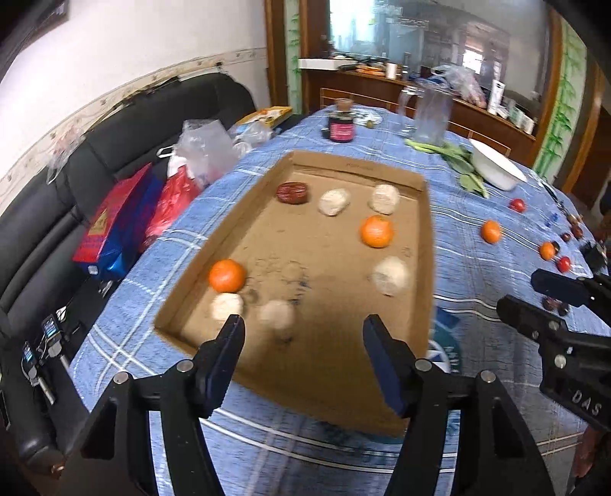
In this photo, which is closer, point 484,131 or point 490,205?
point 490,205

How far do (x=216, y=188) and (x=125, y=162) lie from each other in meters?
0.758

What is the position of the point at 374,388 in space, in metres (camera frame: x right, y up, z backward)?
(0.054, -0.103, -0.155)

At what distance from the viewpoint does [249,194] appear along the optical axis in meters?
0.262

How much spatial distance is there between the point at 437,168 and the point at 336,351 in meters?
0.378

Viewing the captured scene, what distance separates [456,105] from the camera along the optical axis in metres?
0.662

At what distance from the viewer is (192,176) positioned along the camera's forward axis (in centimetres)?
69.8

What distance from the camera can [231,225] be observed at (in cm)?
24.1

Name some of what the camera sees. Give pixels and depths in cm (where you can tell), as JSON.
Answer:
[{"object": "black sofa", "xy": [57, 198]}, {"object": "shallow cardboard tray", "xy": [427, 267], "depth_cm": 20.0}, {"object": "dark red fruit", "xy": [292, 191], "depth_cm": 28.0}]

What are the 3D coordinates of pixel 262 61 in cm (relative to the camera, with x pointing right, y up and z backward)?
(-29.1, 135.6, -119.3)

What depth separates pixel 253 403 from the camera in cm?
15.0

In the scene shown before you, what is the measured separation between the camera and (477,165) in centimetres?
35.1

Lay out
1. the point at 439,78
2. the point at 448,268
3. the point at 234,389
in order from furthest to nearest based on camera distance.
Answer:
the point at 439,78 → the point at 448,268 → the point at 234,389

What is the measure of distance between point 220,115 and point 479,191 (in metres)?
1.159

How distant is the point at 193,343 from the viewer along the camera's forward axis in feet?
0.593

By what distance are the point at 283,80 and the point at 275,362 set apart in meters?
1.571

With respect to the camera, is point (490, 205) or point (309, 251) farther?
point (490, 205)

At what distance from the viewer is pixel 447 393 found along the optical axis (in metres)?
0.060
